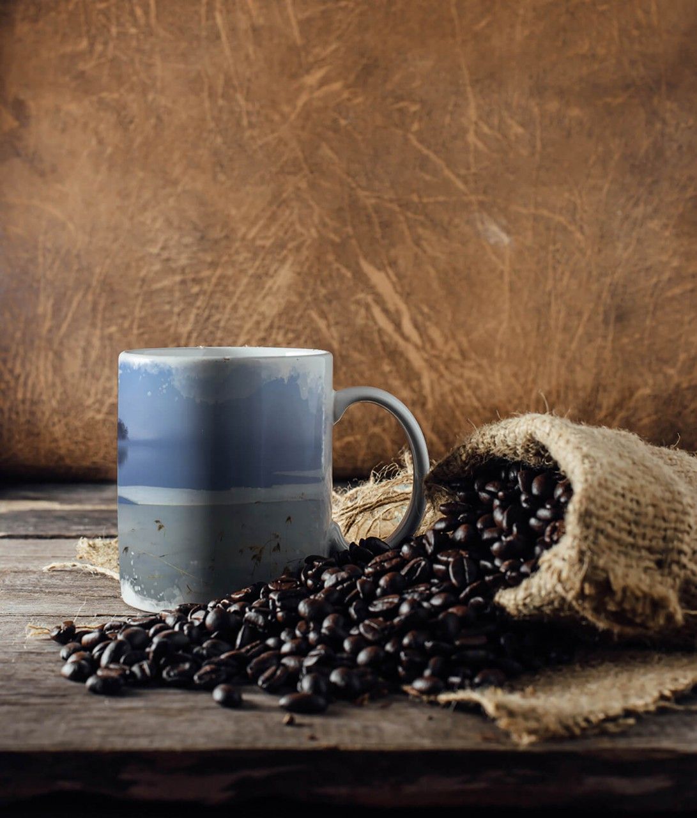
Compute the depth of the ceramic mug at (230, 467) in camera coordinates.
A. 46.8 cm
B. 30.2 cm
A
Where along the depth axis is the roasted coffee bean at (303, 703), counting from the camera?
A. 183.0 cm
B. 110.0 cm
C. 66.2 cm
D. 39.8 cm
D
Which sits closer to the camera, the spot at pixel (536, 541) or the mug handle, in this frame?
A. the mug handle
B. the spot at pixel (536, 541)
B
